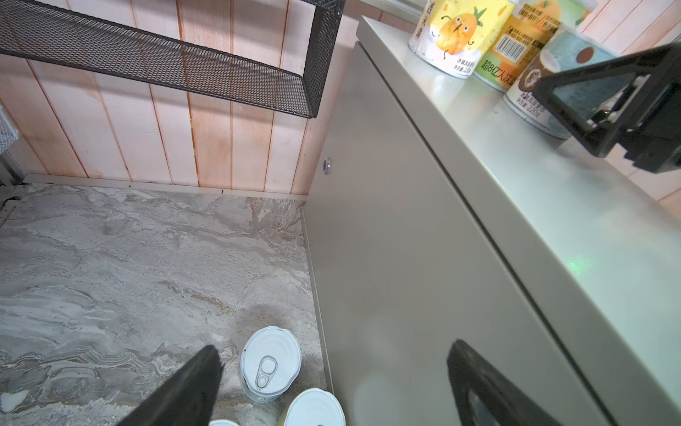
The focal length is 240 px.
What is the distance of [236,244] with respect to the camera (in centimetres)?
44.6

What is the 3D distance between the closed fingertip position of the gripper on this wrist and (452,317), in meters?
0.099

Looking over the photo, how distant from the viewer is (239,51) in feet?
1.210

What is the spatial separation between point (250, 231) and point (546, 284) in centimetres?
44.8

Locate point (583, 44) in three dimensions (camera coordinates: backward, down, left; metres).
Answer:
(-0.191, -0.131, -0.199)

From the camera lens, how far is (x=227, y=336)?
1.166ft

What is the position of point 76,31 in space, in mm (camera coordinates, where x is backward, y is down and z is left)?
(-268, -199, 289)

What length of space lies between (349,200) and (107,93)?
40.6 cm

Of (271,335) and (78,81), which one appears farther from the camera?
(78,81)

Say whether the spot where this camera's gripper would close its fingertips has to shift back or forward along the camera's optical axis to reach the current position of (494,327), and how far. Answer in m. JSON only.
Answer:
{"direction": "forward", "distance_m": 0.034}

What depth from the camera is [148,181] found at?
0.488 m

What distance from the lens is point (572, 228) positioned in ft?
0.413

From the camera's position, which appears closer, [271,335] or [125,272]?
[271,335]

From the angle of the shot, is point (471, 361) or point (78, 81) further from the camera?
point (78, 81)

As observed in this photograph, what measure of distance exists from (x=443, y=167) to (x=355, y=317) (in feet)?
0.630

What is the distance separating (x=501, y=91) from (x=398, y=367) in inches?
11.68

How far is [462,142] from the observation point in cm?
14.9

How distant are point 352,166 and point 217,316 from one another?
0.957 ft

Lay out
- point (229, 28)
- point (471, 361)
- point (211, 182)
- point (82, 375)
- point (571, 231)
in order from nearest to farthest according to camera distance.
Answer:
1. point (471, 361)
2. point (571, 231)
3. point (82, 375)
4. point (229, 28)
5. point (211, 182)

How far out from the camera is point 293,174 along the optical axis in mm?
556

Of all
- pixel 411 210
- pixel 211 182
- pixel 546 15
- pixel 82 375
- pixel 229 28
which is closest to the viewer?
pixel 411 210

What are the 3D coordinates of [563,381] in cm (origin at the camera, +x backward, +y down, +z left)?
(-10.0, 6.3, -9.7)

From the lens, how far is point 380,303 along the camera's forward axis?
9.35 inches

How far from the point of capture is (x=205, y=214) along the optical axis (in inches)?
18.24

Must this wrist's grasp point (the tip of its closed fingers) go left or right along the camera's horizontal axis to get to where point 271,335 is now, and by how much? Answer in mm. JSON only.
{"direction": "left", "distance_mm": 82}

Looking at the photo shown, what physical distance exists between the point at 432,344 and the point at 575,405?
0.080 m

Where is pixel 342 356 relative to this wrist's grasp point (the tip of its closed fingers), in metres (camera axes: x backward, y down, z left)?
(-0.223, 0.119, -0.013)
